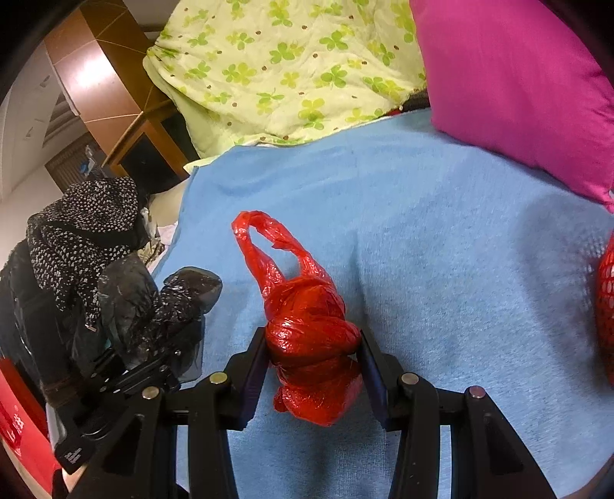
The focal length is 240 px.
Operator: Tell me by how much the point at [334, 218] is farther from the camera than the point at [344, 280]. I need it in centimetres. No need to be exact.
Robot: Estimated 7 centimetres.
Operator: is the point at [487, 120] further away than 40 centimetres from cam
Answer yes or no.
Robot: no
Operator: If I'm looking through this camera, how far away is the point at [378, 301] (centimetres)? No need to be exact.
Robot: It's 20 centimetres away.
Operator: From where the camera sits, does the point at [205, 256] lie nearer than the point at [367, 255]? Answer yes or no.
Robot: no
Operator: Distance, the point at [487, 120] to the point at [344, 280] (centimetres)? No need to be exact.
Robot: Approximately 31 centimetres.
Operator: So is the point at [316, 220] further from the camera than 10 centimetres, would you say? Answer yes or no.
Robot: yes
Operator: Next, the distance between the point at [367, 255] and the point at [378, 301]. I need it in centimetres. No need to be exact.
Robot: Roughly 5 centimetres in a straight line.
